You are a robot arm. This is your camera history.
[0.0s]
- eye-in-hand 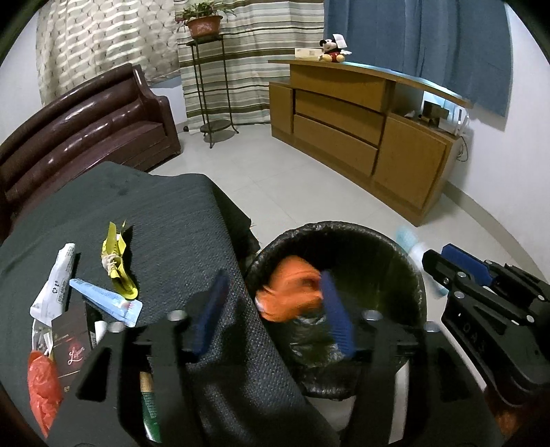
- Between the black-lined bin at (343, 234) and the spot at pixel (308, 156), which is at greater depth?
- The spot at pixel (308, 156), by depth.
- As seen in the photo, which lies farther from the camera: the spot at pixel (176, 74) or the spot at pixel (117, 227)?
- The spot at pixel (176, 74), I'd say.
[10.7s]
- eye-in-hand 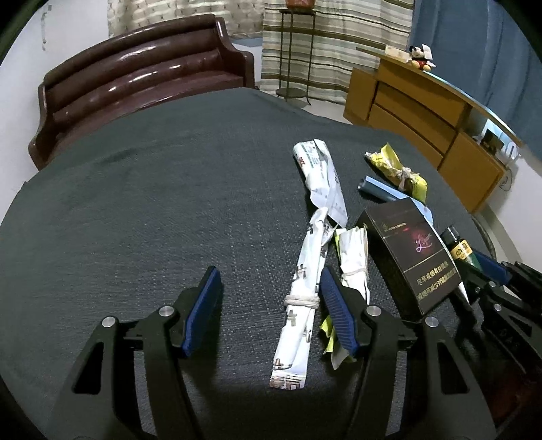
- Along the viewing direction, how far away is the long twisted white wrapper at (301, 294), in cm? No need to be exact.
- Close to 11 centimeters.
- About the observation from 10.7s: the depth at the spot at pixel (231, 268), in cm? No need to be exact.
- 13 centimeters.
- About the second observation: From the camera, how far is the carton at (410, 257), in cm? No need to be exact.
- Approximately 11 centimeters.
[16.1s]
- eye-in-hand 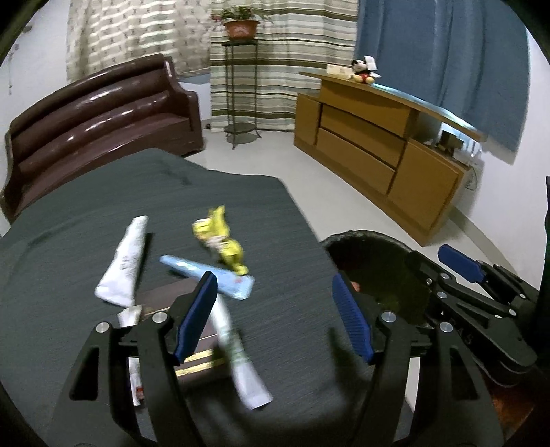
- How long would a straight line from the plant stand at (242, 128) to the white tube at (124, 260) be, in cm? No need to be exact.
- Somewhere around 179 centimeters.
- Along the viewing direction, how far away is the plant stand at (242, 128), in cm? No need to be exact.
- It's about 172 centimeters away.
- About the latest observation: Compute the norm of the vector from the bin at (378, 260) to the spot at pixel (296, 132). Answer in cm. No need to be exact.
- ~152 centimeters
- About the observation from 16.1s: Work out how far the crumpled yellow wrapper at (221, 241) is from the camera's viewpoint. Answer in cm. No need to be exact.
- Roughly 19 centimeters from the viewpoint.
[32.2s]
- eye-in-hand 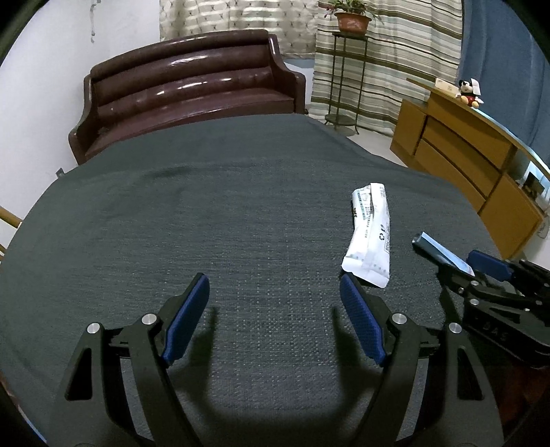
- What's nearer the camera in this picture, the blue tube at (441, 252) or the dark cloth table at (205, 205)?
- The blue tube is closer.
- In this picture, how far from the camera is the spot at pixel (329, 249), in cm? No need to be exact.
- 17 centimeters.
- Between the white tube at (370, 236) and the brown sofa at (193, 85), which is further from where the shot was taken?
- The brown sofa sits farther back.
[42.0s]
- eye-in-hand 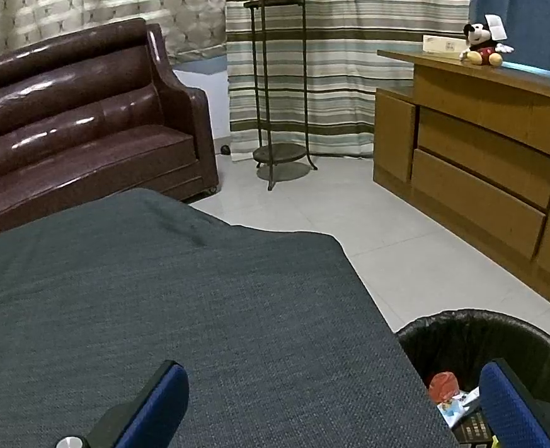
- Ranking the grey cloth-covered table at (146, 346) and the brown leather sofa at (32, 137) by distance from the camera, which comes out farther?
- The brown leather sofa, I'd say.
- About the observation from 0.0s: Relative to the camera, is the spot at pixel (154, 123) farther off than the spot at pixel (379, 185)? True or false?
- True
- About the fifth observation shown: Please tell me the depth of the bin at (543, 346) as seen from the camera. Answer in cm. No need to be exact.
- The camera is 34 centimeters from the bin at (543, 346).
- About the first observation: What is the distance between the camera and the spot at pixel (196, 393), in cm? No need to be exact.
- 9 centimeters.
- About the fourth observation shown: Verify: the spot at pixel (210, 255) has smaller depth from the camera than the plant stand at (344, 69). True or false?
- True
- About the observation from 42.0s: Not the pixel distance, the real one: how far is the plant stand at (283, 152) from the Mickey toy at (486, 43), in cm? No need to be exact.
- It's about 114 centimeters.
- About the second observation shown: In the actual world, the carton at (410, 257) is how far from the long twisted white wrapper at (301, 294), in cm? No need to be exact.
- ~8 centimeters
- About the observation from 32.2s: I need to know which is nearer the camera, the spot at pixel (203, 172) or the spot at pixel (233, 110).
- The spot at pixel (203, 172) is closer.
